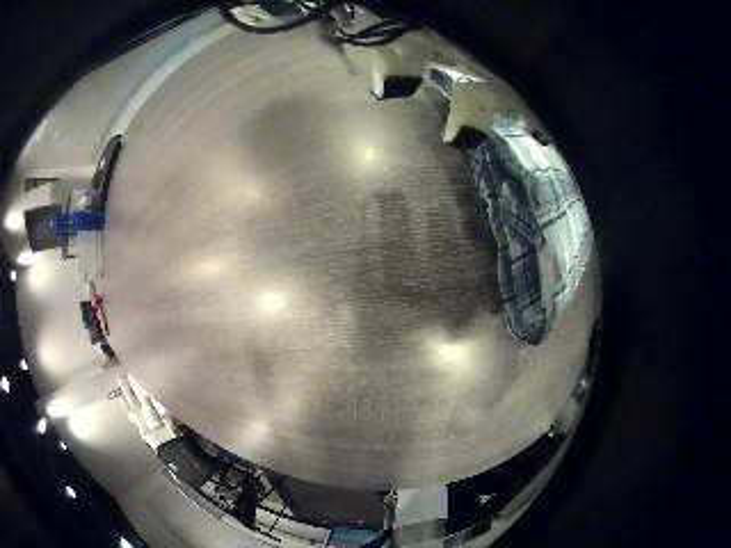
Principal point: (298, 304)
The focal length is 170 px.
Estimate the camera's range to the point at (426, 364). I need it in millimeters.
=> 93
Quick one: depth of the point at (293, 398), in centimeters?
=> 13.7
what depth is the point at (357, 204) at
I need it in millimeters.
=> 90
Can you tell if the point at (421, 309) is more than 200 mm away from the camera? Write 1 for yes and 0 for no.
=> 0
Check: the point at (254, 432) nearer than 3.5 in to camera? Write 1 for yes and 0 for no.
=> 0
